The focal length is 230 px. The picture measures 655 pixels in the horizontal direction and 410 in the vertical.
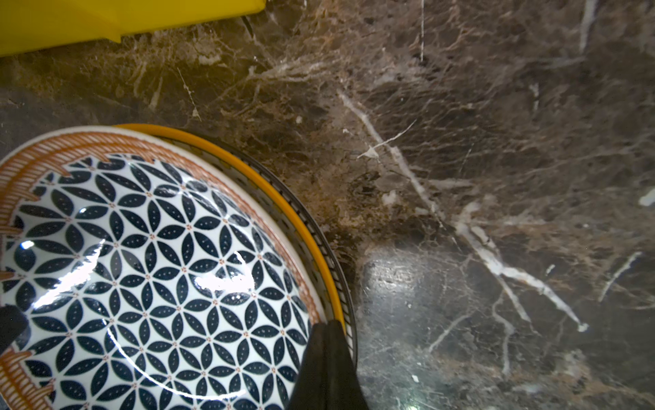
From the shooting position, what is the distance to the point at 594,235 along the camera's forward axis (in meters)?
0.110

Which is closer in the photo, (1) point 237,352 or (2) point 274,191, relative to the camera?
(2) point 274,191

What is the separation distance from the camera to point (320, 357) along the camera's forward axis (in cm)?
7.3

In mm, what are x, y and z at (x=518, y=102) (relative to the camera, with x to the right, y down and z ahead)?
(90, -44, 108)

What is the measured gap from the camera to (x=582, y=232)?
11.1cm

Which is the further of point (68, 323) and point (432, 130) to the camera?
point (68, 323)

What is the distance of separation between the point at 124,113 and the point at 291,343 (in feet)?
0.628

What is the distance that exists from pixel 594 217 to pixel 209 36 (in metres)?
0.225

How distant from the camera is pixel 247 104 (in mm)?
142

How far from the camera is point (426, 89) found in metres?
0.116

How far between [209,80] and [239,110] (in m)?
0.027

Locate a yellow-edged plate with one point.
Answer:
[320,262]

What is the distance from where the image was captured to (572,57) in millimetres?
100

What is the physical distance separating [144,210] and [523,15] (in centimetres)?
21.3

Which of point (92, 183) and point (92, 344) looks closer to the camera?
point (92, 183)

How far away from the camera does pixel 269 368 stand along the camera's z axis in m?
0.142

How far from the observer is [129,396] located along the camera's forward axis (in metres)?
0.155

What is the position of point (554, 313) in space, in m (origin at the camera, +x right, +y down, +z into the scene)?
(0.120, 0.055, 0.121)
